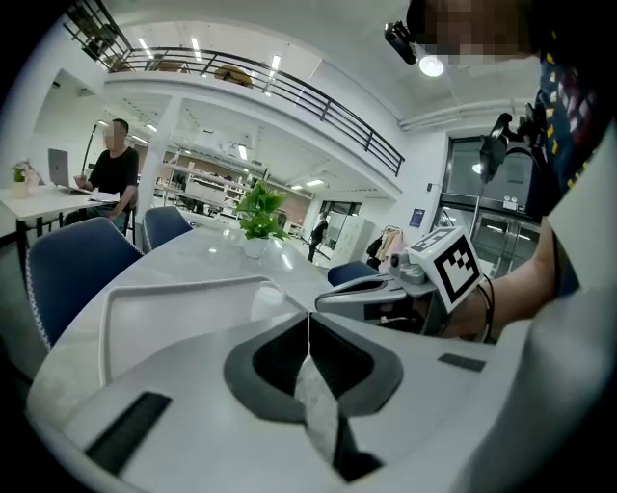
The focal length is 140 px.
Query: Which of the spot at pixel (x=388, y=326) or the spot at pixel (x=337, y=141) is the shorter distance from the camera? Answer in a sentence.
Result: Of the two, the spot at pixel (x=388, y=326) and the spot at pixel (x=337, y=141), the one nearest the camera is the spot at pixel (x=388, y=326).
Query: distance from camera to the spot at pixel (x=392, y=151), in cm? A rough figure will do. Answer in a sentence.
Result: Relative to the camera, the spot at pixel (x=392, y=151) sits at a depth of 306 cm.
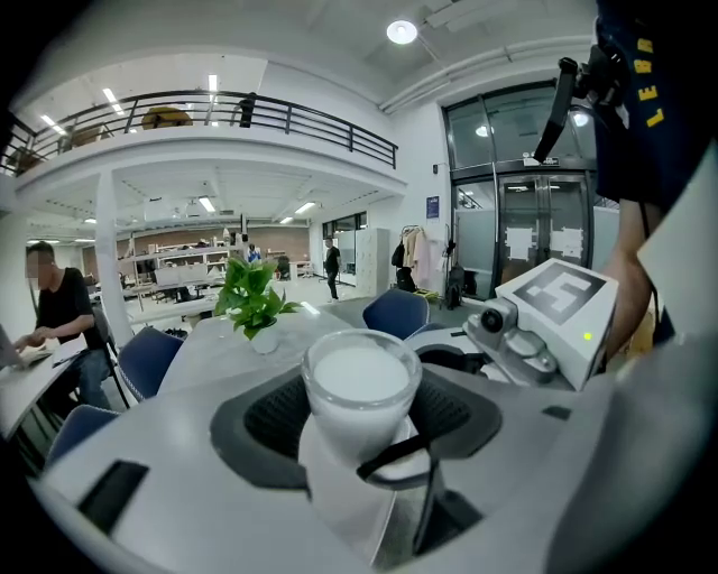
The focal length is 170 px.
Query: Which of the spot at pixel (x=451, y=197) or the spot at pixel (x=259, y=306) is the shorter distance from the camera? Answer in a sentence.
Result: Of the two, the spot at pixel (x=451, y=197) and the spot at pixel (x=259, y=306), the one nearest the camera is the spot at pixel (x=259, y=306).
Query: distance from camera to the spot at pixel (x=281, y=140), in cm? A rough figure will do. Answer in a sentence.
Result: Relative to the camera, the spot at pixel (x=281, y=140) sits at a depth of 189 cm.
